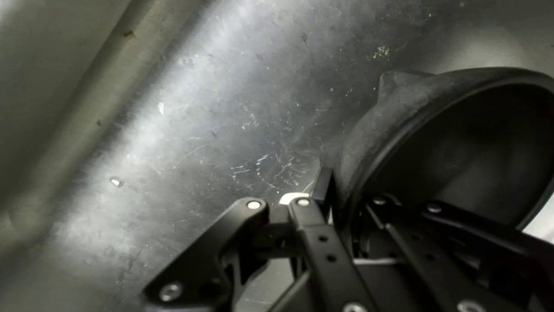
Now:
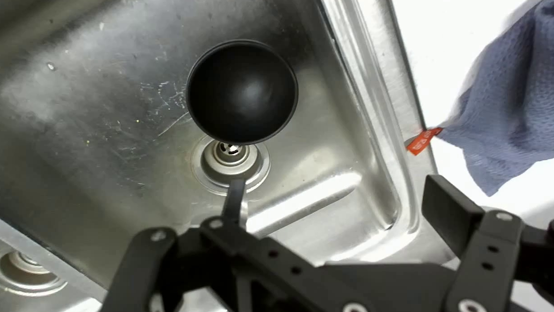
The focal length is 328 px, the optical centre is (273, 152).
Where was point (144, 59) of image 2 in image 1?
[227, 134]
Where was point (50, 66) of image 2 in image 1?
[115, 182]
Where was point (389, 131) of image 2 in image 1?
out of view
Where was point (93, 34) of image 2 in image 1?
[154, 122]
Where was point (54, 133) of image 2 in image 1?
[142, 265]
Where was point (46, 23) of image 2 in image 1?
[94, 127]
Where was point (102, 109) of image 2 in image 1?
[190, 217]
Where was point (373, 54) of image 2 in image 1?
out of view
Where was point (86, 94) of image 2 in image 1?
[166, 204]
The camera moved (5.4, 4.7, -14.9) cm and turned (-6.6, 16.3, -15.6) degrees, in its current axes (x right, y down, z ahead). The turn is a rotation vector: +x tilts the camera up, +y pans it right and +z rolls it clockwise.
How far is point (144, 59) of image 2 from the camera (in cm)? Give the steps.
Match in image 1: (227, 134)
Lens distortion: small
Corrected for the turn = (227, 134) rotated by (6.6, -16.3, 15.6) degrees = (138, 66)
Parallax in y = 66 - 59 = 7 px, too small to triangulate
Estimated depth ≈ 38.2 cm
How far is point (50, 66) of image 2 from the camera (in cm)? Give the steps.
Match in image 1: (115, 182)
Lens distortion: small
Corrected for the turn = (115, 182) rotated by (6.6, -16.3, 15.6) degrees = (-20, 79)
Parallax in x = -20 - 50 = -70 px
Pixels from centre = -20 - 273 = -293 px
Depth = (focal length * move right - pixels from centre * move ahead) / parallax = (328 * 5.4 - (-293) * (-14.9)) / (-70) = (1771.2 - 4365.7) / (-70) = -2594.5 / (-70) = 37.1 cm
